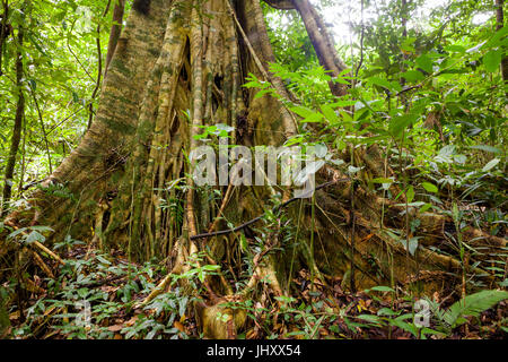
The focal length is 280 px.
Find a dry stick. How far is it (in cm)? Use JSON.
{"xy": [262, 216], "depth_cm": 185.7}
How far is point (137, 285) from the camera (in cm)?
166.6
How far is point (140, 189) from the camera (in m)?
2.283
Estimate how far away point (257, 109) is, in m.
2.781
